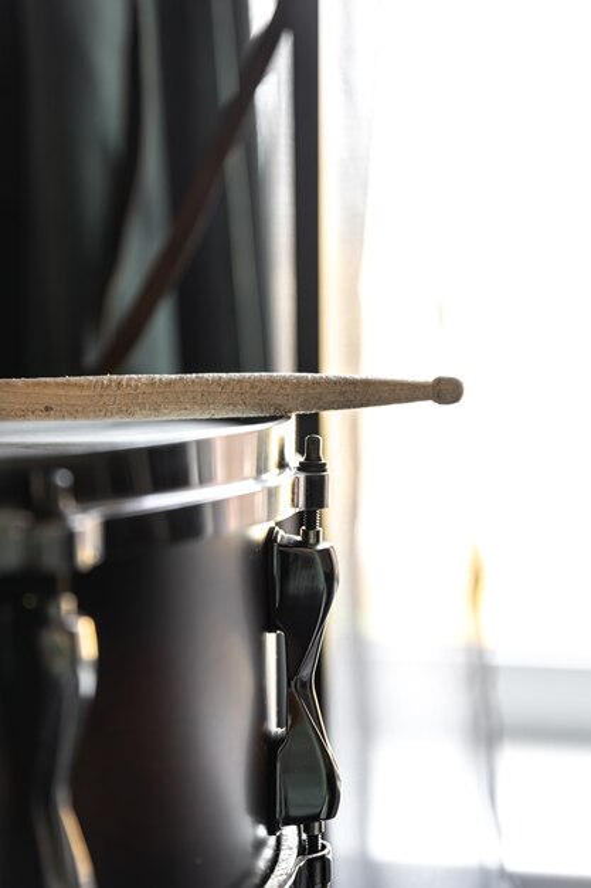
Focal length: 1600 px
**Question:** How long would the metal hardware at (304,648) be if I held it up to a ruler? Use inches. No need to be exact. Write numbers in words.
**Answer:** six inches

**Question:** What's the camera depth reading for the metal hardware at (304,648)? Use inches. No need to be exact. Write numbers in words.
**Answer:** twenty-one inches

